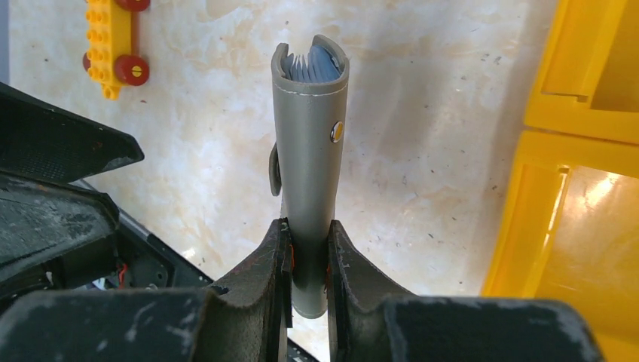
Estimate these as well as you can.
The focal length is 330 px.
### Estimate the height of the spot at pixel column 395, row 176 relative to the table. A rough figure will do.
Around 0 in.

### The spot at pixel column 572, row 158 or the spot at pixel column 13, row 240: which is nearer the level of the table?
The spot at pixel column 572, row 158.

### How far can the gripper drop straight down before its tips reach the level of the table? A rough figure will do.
Around 4 in.

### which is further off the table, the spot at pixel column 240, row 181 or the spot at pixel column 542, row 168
The spot at pixel column 542, row 168.

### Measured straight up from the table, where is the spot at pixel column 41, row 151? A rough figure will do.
Around 6 in.

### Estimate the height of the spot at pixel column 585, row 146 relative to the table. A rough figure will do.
Around 2 in.

